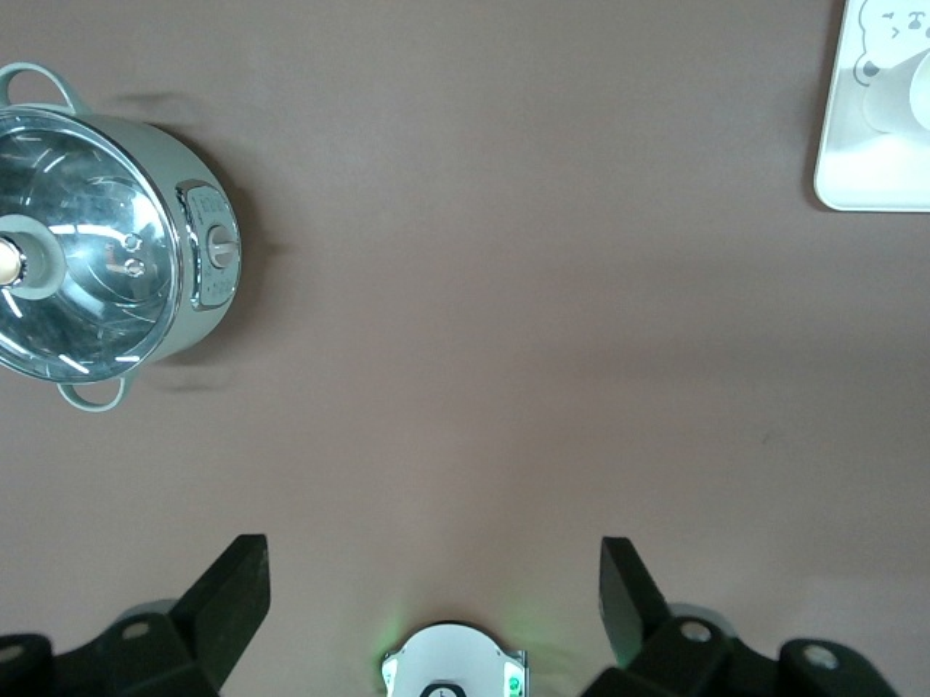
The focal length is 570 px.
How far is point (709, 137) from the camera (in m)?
0.562
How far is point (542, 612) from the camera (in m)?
0.725
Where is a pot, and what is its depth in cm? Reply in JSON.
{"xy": [102, 283], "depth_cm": 57.2}
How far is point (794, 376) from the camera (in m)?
0.623
